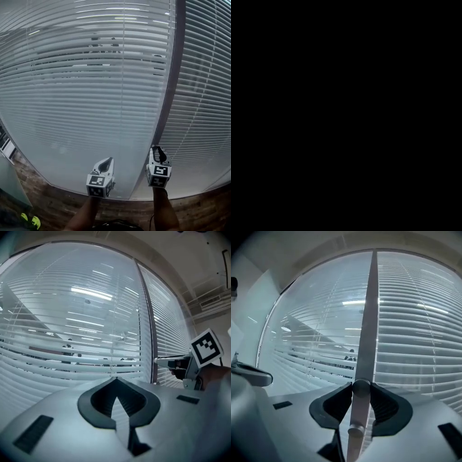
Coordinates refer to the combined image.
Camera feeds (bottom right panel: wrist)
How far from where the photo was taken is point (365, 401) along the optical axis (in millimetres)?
107

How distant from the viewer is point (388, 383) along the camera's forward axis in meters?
0.121

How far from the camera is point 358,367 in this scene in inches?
5.16

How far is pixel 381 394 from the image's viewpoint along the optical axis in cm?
7.0

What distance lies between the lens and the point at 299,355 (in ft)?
0.819

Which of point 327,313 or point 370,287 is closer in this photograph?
point 370,287

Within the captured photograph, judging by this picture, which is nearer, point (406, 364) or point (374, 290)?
point (406, 364)

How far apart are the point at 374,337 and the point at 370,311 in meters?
0.068

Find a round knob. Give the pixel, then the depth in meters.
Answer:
(361, 388), 0.108 meters

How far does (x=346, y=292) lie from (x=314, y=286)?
0.278m

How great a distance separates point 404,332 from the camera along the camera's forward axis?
0.431ft

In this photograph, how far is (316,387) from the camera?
0.624ft

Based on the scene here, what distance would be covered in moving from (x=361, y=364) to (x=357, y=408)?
3.46 inches

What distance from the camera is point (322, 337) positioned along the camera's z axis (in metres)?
0.225

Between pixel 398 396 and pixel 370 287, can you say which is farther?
pixel 370 287

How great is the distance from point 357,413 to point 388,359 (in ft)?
0.411

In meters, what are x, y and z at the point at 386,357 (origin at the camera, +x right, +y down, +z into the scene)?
(0.084, 0.025, 0.135)

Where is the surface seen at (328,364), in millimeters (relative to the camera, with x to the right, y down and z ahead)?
(-51, 49, 193)
